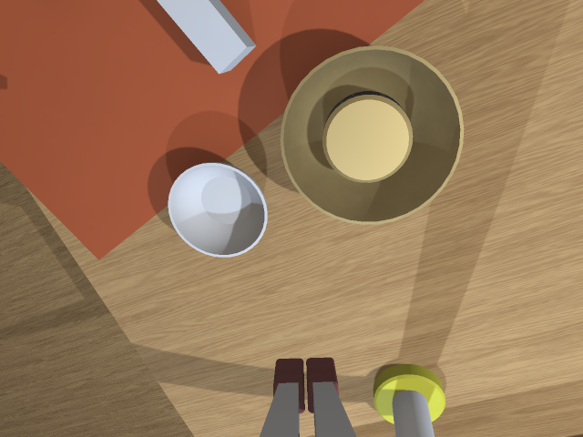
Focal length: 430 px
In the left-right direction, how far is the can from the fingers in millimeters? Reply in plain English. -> I need to move sideways to line up with the can, and the move is 62 millimeters right.
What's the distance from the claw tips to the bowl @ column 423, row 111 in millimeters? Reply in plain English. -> Distance from the claw tips to the bowl @ column 423, row 111 is estimated at 327 millimeters.
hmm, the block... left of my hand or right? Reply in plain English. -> Relative to the end effector, the block falls on the left.
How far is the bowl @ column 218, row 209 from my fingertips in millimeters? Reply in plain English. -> The Euclidean distance from the gripper fingertips to the bowl @ column 218, row 209 is 357 millimeters.
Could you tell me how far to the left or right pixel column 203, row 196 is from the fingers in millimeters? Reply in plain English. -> Relative to the jaws, the side-to-side position of pixel column 203, row 196 is 111 millimeters left.
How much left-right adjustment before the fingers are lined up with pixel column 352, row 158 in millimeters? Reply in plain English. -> The side offset from the fingertips to pixel column 352, row 158 works out to 50 millimeters right.
